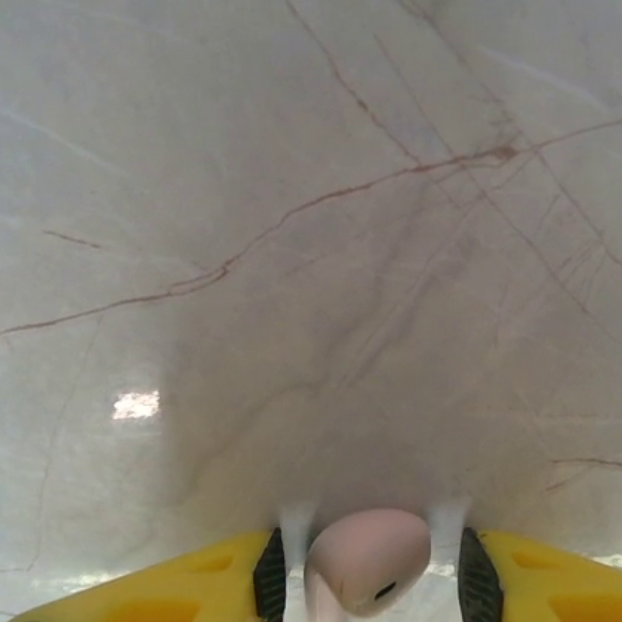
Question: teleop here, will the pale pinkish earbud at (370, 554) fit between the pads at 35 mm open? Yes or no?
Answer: Yes

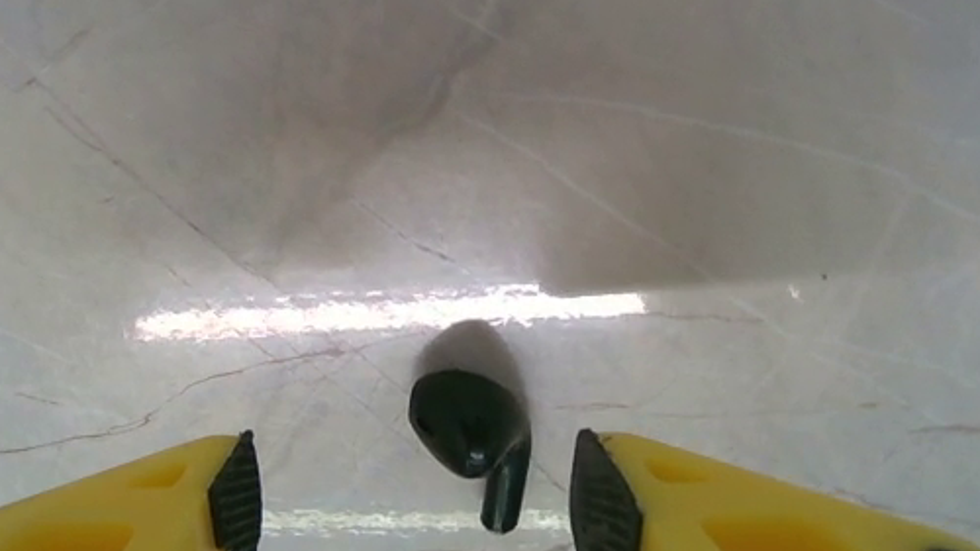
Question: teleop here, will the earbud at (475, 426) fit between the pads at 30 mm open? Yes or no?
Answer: Yes

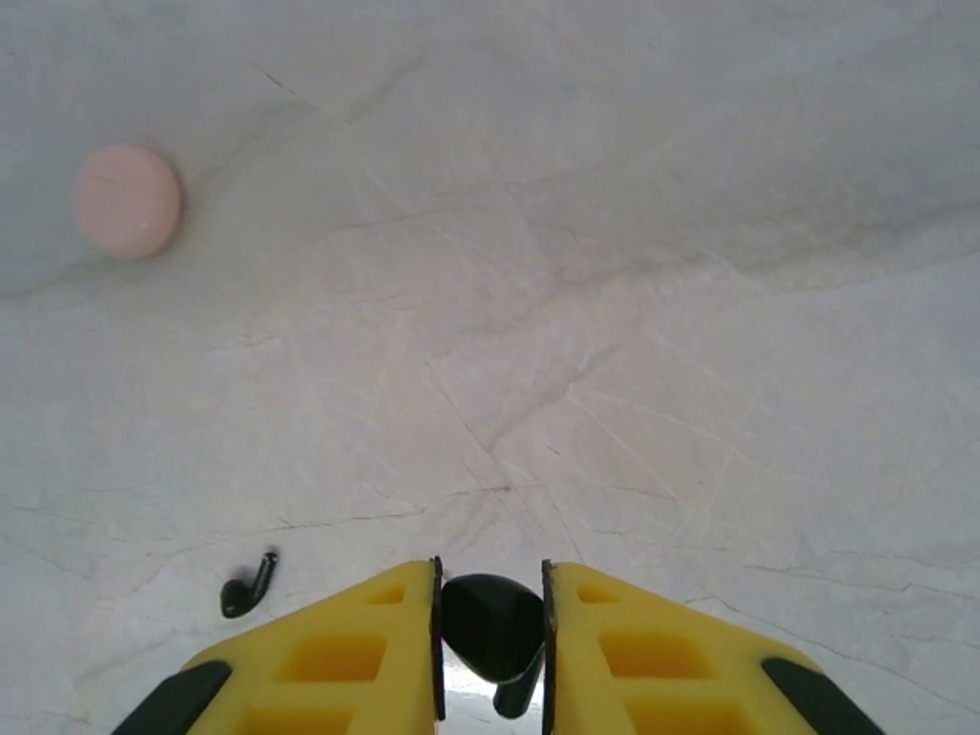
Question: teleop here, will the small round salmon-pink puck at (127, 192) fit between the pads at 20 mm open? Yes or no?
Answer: No

